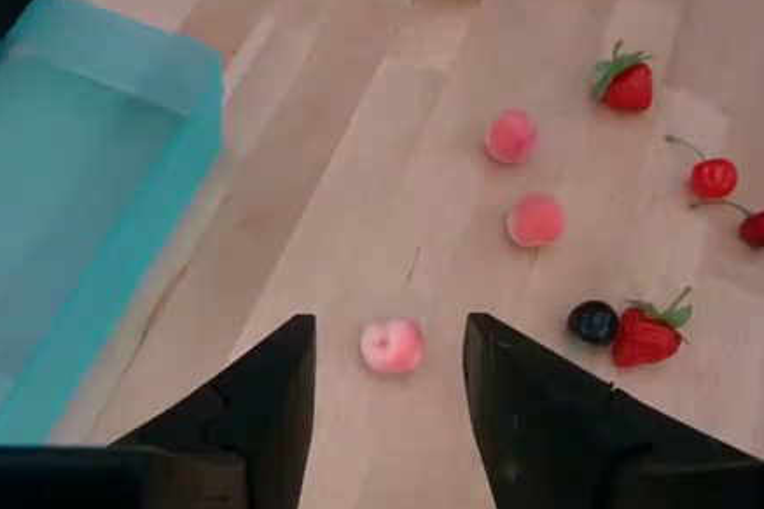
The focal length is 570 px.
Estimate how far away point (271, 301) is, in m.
0.325
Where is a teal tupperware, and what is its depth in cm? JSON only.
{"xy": [28, 144], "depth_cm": 35.8}
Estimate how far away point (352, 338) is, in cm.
31.9
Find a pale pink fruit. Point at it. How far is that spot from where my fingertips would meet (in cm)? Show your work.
Where the fingertips would meet: at (388, 345), depth ≈ 11.0 cm
Pale pink fruit: at (534, 223), depth ≈ 33.0 cm
Ahead = object depth − fingertip depth = 33.0 − 11.0 = 22.0 cm
Right of the fingertips ≈ 10.6 cm
Down from the fingertips ≈ -3.3 cm
Straight-line distance = √(ahead² + right² + down²) = √(22.0² + 10.6² + (-3.3)²) = 24.6 cm
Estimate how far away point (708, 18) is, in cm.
42.1
